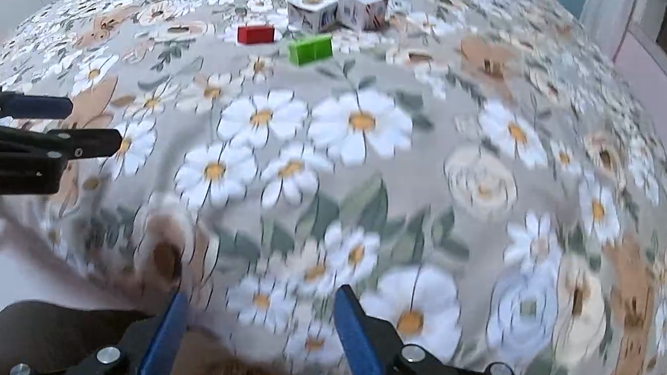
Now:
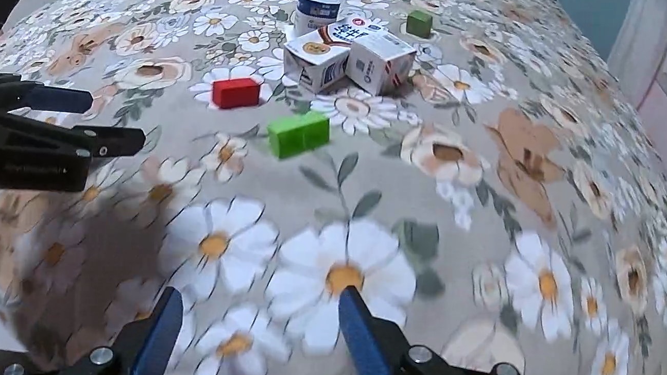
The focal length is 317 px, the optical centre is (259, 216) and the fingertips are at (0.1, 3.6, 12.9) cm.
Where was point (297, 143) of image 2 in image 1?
[310, 55]
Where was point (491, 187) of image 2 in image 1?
[457, 75]
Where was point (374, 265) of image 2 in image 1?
[381, 112]
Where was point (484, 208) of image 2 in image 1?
[453, 87]
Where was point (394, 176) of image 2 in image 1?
[382, 70]
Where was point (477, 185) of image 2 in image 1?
[446, 74]
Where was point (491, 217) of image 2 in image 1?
[460, 92]
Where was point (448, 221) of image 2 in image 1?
[429, 94]
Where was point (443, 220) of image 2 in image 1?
[425, 93]
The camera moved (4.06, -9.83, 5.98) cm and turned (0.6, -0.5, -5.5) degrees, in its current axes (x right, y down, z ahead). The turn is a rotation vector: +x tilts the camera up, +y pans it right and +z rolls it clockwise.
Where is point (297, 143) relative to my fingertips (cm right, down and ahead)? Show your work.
Match in image 1: (310, 55)
Lens distortion: too large to triangulate
Estimated depth ≈ 22.2 cm
Right of the camera = (x - centre x) × depth / focal length = (297 - 259) × 22.2 / 317 = 2.7 cm
Down from the camera = (y - centre y) × depth / focal length = (143 - 216) × 22.2 / 317 = -5.1 cm
From the fingertips = (right, down, depth) - fingertips = (2.7, -5.1, 22.2) - (0.1, 3.6, 12.9) = (2.6, -8.7, 9.3) cm
Between the fingers? no
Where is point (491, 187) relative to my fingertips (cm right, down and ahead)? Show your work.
Match in image 1: (457, 75)
Lens distortion: too large to triangulate
Estimated depth ≈ 19.4 cm
Right of the camera ≈ 17.8 cm
Down from the camera ≈ -2.2 cm
From the fingertips = (right, down, depth) - fingertips = (17.8, -2.2, 19.4) - (0.1, 3.6, 12.9) = (17.7, -5.8, 6.5) cm
Between the fingers? no
